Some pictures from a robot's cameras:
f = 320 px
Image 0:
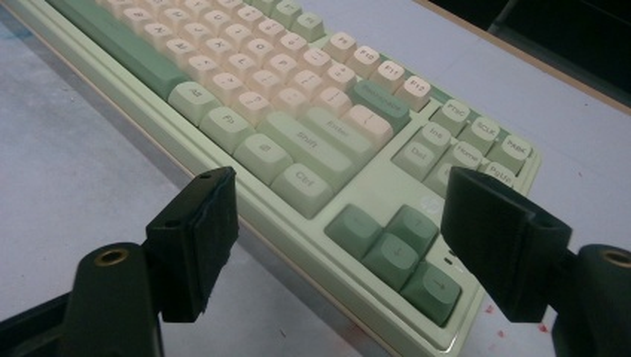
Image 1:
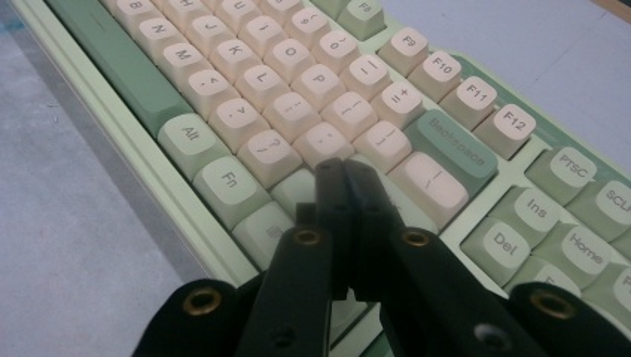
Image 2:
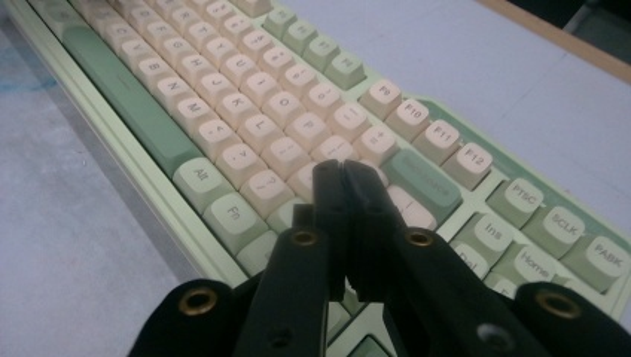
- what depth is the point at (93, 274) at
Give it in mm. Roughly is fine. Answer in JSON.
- {"result_mm": 135}
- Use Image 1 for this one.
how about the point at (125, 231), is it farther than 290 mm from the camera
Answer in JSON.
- {"result": false}
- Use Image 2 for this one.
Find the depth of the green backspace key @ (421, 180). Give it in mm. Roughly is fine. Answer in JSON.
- {"result_mm": 146}
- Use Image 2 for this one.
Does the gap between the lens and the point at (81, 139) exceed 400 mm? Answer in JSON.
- {"result": false}
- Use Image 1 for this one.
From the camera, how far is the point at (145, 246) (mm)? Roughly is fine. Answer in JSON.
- {"result_mm": 120}
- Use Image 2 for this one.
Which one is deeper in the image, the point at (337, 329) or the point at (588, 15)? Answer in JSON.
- {"result": "point at (588, 15)"}
